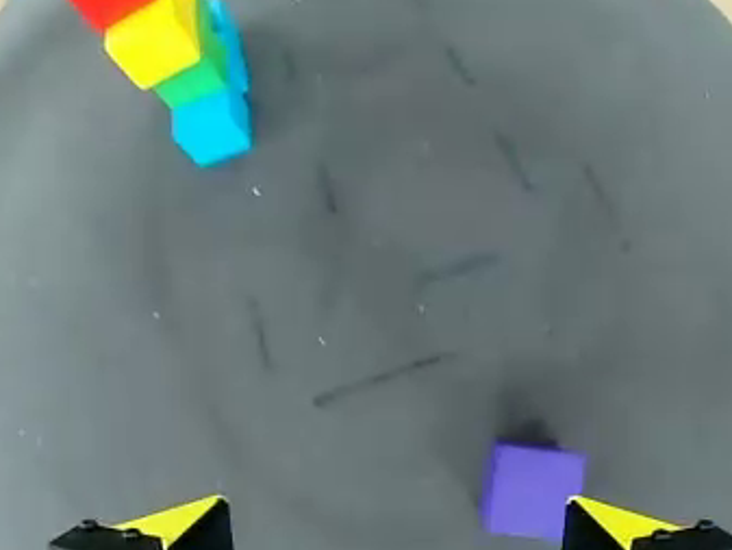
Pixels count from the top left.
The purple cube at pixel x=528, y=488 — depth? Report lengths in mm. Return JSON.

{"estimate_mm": 128}

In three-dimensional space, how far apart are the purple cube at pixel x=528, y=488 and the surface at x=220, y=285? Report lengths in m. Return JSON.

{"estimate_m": 0.15}

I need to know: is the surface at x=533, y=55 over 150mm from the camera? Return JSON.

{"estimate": true}

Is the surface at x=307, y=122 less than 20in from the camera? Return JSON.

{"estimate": true}

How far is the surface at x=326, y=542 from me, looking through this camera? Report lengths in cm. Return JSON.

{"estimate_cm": 16}

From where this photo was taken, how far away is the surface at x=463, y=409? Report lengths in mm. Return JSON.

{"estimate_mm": 169}

